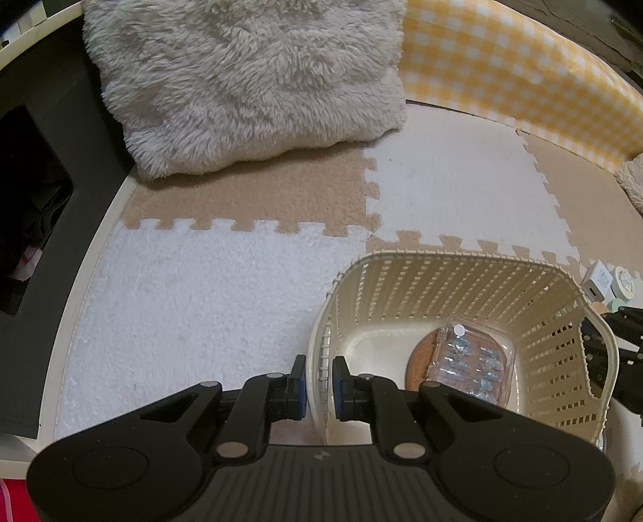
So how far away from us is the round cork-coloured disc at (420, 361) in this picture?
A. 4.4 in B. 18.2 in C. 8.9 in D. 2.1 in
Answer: C. 8.9 in
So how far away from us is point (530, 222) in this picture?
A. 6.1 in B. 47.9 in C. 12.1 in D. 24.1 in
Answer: C. 12.1 in
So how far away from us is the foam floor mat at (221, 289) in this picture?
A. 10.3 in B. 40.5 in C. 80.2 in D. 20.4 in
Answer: A. 10.3 in
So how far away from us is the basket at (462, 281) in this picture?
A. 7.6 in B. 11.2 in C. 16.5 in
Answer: A. 7.6 in
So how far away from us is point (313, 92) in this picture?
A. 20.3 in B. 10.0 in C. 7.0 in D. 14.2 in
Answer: B. 10.0 in
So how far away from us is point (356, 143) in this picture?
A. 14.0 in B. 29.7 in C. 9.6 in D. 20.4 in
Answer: A. 14.0 in
